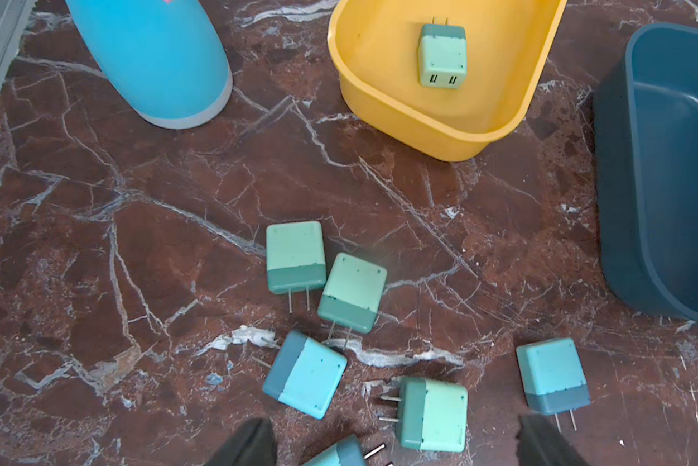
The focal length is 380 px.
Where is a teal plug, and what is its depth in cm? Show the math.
Position in the image: (443, 39)
Endpoints: (417, 54), (466, 57)
Span in the image = √((466 - 417)² + (57 - 54)²) = 49 px
Actual span ≈ 4.3 cm
Depth = focal length · actual span / span in the image = 380 · 4.3 / 49 = 33.3 cm
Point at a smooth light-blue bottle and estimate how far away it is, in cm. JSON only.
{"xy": [153, 42], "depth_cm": 23.7}
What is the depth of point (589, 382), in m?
0.31
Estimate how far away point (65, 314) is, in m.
0.26
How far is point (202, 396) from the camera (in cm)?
26.3
